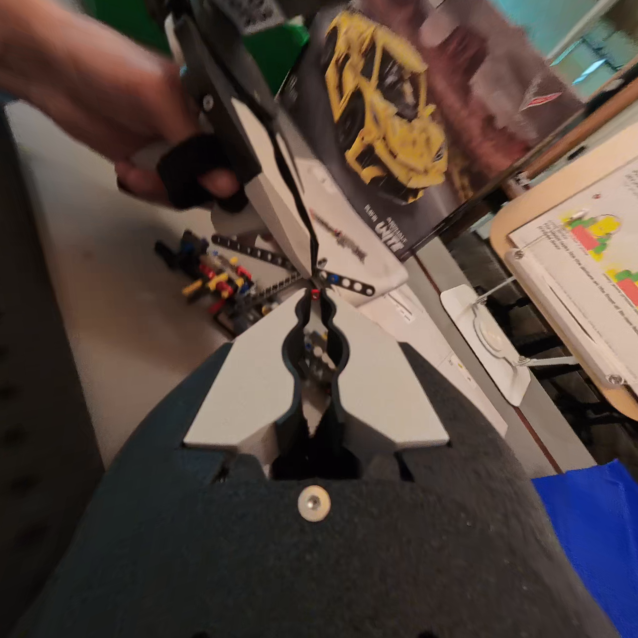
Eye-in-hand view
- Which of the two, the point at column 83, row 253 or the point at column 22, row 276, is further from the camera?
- the point at column 83, row 253
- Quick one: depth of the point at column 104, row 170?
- approximately 23.9 cm
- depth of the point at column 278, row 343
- approximately 9.5 cm
